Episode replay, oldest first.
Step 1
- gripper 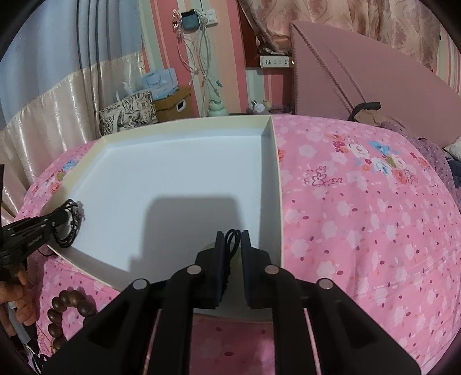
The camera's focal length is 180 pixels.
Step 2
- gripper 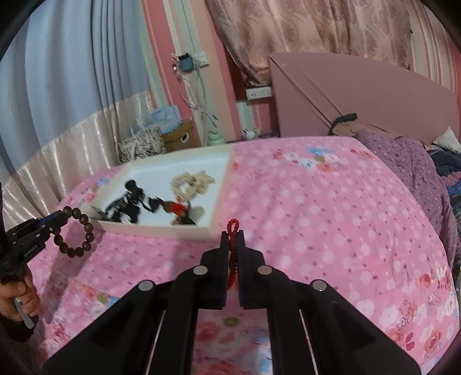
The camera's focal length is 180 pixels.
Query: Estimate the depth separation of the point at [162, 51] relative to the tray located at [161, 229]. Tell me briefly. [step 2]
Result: Estimated 55.4 centimetres.
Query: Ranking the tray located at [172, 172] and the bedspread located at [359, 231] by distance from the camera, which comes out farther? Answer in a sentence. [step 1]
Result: That's the tray.
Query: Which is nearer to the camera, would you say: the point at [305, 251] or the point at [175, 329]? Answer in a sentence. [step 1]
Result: The nearer one is the point at [175, 329].
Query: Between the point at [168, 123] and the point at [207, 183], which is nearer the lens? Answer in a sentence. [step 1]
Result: That's the point at [207, 183].
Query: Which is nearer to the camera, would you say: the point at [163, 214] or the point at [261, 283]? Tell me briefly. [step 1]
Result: the point at [261, 283]
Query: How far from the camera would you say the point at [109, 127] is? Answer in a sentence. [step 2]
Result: The point at [109, 127] sits about 64.9 centimetres away.
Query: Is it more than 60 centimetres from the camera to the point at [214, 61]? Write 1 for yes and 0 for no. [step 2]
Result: 1
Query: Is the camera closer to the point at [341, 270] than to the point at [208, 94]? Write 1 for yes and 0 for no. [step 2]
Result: 1
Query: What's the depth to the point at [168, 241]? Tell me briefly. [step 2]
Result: About 25.3 centimetres.
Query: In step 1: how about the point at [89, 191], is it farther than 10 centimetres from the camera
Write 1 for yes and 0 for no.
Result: 1
